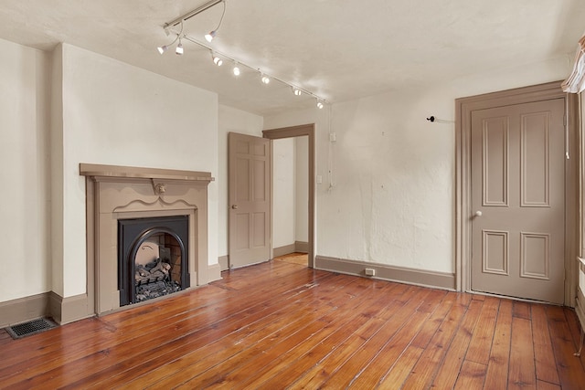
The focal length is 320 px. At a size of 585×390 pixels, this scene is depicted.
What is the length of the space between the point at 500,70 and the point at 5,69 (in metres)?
4.93

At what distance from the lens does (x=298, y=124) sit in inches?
205

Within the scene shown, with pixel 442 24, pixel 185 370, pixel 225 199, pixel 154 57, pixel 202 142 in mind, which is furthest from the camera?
pixel 225 199

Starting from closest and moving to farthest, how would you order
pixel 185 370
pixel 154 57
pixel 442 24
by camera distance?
pixel 185 370, pixel 442 24, pixel 154 57

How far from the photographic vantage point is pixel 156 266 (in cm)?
384

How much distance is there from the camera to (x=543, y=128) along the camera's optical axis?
11.1 ft

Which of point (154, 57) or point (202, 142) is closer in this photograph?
point (154, 57)

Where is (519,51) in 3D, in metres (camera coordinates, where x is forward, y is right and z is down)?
(3.10, 2.20, -1.39)

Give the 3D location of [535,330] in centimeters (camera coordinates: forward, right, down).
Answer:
(277, 210, 117)

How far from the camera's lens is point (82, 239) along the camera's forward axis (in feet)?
10.0

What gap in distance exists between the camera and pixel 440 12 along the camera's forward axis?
2.43m

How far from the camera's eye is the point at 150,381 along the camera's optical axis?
6.63 ft

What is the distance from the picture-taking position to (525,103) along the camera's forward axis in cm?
346

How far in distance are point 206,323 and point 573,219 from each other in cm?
373

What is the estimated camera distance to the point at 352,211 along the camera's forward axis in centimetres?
471

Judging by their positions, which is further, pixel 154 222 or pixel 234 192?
pixel 234 192

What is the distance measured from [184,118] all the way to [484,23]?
323 cm

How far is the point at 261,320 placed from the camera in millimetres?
3000

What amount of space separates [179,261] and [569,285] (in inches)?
166

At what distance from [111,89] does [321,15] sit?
2.25 meters

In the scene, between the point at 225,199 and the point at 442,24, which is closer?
the point at 442,24

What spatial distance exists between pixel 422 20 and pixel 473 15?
0.37m

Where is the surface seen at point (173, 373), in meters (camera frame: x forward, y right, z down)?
(2.12, -0.79, 1.18)
